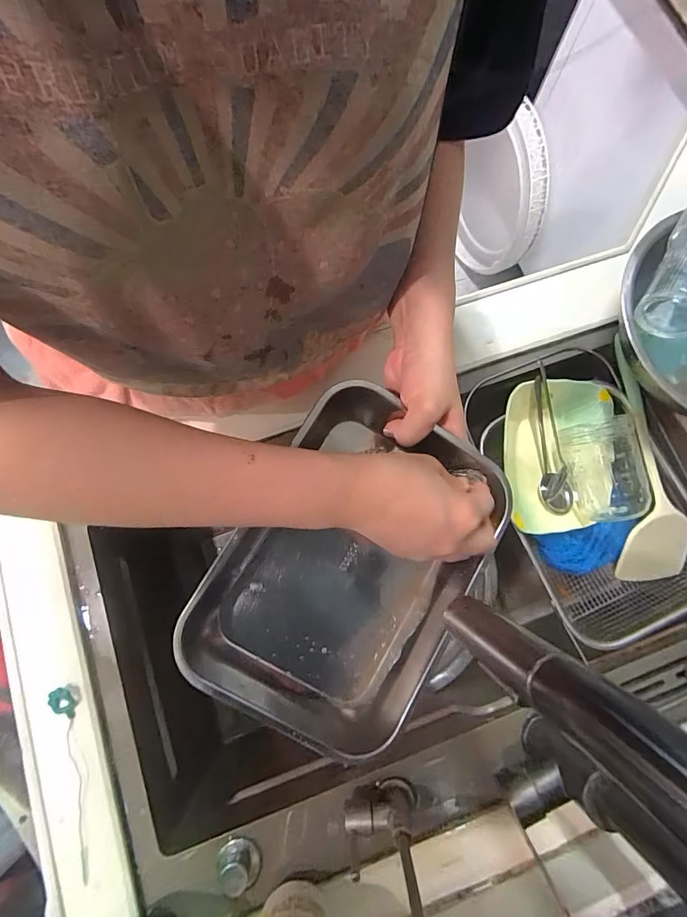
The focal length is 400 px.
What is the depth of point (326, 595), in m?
0.288
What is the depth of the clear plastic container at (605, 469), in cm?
51.7
